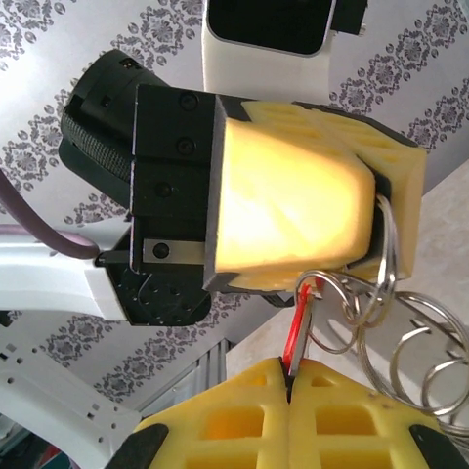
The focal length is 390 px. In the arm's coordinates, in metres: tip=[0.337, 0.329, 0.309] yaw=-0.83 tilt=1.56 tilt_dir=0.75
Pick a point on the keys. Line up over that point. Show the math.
Keys: at (299, 322)
Going straight down, the gripper lands: below the image
Gap right in the image ≈ 0.011 m
Gap up in the image ≈ 0.003 m
Image right, in the arm's axes = (cos(yaw), sin(yaw)) = (cos(-0.83), sin(-0.83)) = (0.675, -0.738)
Image up, in the arm's axes = (-sin(yaw), cos(yaw)) = (0.738, 0.675)
Move = gap right × image right + gap up × image up = 0.011 × (0.675, -0.738) + 0.003 × (0.738, 0.675) = (0.010, -0.006) m
Goal = tip + move = (0.337, 0.329) + (0.010, -0.006) = (0.347, 0.323) m
Distance to move = √(0.010² + (-0.006)²) = 0.012 m
Lined up before moving (within 0.02 m)? 0.012 < 0.02, so yes
